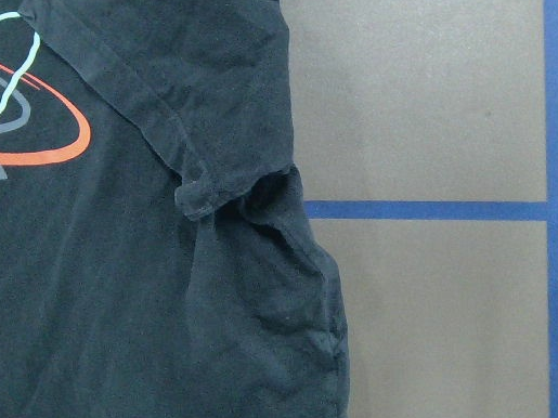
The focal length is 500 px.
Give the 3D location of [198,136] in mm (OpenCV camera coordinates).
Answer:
(-42, -38, 261)

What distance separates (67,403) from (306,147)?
0.196 m

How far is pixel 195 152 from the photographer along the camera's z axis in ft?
0.847

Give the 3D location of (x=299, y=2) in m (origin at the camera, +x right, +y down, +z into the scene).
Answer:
(0.012, -0.118, 0.287)

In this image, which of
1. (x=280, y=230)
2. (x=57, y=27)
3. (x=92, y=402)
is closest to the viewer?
(x=280, y=230)

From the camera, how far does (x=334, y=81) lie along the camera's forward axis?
0.281m

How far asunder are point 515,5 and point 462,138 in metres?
0.078

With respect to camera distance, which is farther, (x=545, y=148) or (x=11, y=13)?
(x=11, y=13)

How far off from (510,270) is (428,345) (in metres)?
0.058

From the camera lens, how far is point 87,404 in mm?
275

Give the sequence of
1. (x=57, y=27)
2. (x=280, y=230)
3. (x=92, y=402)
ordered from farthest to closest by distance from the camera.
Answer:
(x=57, y=27), (x=92, y=402), (x=280, y=230)

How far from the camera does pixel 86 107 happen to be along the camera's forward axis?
11.60 inches

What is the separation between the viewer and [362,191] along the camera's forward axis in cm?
27.4

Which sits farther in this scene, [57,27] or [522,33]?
[57,27]

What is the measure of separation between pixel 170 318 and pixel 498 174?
0.630ft

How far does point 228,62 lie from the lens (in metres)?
0.262

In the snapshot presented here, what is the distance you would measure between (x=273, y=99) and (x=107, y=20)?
11.6 centimetres

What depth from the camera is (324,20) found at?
0.284 m

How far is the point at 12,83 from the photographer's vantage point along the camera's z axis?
0.985ft

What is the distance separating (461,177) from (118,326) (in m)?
0.203

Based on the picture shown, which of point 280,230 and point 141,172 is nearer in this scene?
point 280,230

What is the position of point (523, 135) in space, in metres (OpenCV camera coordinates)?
(0.129, -0.039, 0.267)

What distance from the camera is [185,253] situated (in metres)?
0.276
